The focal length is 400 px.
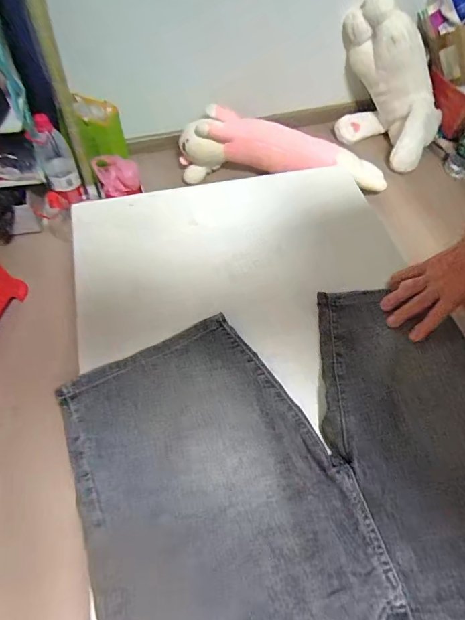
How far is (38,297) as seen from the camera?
45.33 inches

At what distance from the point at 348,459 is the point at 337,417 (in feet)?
0.161

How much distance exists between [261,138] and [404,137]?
0.569m

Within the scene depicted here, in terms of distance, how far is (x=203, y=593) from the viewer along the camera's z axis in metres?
0.371

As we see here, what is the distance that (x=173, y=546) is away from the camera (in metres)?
0.393

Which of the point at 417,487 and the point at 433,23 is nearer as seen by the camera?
the point at 417,487

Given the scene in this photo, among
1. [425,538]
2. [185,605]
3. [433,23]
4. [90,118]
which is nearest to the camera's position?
[185,605]

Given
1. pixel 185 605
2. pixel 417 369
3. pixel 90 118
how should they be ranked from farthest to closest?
pixel 90 118
pixel 417 369
pixel 185 605

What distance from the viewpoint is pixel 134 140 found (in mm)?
1309

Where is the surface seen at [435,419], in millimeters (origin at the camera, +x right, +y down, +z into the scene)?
(245, 132, 475)

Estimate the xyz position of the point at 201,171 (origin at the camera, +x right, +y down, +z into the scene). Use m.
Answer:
(-0.109, -0.483, 1.379)

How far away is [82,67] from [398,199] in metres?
1.188

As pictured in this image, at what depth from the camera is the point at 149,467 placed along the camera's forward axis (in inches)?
17.22

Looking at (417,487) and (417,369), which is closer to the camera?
(417,487)

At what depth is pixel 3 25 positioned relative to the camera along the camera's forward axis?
93.8 cm

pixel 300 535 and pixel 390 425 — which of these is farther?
pixel 390 425

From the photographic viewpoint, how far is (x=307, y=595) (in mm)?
372

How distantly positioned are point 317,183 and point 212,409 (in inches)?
19.27

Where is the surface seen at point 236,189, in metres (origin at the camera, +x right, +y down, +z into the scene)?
(0.007, -0.213, 0.700)

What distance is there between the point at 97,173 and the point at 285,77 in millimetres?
756

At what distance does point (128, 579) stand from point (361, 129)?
1646mm

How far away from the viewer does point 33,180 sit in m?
1.063

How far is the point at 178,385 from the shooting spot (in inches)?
19.28
